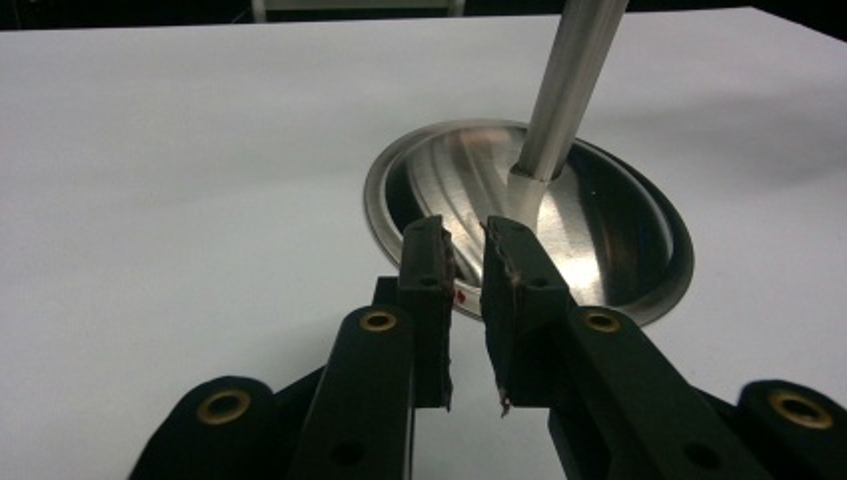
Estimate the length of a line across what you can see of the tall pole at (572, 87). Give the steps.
Actual span ~ 1.7 cm
Opposite edges: (545, 76), (589, 94)
Apparent span = sqrt((589 - 545)**2 + (94 - 76)**2) = 48 px
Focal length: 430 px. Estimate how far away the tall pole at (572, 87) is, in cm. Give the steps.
Distance from the camera = focal length * actual span / apparent span = 430 * 1.7 / 48 = 15.2 cm
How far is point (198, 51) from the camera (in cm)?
28.0
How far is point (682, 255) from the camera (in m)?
0.180
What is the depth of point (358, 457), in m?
0.046
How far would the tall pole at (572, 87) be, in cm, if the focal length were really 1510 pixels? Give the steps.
Distance from the camera = focal length * actual span / apparent span = 1510 * 1.7 / 48 = 53.5 cm
